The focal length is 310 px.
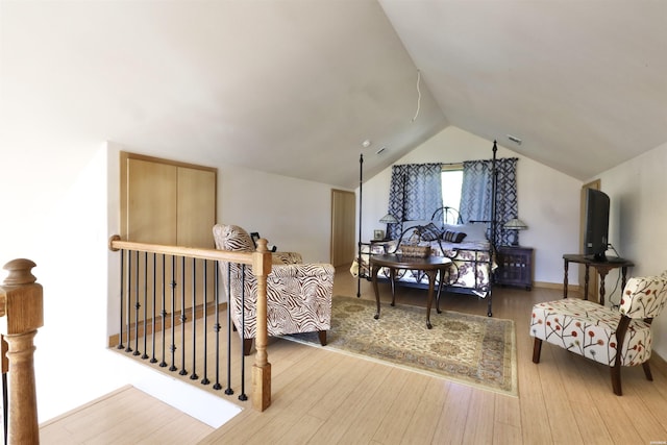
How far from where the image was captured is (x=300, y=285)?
2578 millimetres

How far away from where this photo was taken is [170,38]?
204 cm

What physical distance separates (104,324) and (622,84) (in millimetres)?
4235

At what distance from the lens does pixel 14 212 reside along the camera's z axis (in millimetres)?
2445

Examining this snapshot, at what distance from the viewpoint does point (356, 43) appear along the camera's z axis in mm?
2764

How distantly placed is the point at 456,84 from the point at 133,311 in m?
3.98

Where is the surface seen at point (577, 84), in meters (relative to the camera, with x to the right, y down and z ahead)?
(1.71, -0.96, 2.16)

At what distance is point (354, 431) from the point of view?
1.65 m

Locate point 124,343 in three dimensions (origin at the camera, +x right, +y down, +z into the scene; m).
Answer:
(-1.88, 1.08, 2.77)

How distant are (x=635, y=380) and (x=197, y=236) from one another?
396cm

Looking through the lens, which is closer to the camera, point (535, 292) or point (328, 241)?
point (535, 292)

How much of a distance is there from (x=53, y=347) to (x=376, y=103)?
4183 millimetres

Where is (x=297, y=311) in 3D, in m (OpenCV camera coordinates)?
(-0.30, 0.74, 2.59)

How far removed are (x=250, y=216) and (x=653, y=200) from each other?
13.5 feet

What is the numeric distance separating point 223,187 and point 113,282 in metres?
1.54

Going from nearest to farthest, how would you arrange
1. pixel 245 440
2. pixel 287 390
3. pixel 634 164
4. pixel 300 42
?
pixel 245 440 < pixel 287 390 < pixel 300 42 < pixel 634 164

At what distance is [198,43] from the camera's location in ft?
7.05

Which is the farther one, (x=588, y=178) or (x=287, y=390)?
(x=588, y=178)

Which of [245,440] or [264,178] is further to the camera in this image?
[264,178]

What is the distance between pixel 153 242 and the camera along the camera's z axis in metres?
3.00

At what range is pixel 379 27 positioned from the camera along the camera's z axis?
105 inches

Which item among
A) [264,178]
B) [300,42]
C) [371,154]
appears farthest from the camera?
[371,154]

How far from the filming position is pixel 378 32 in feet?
8.91
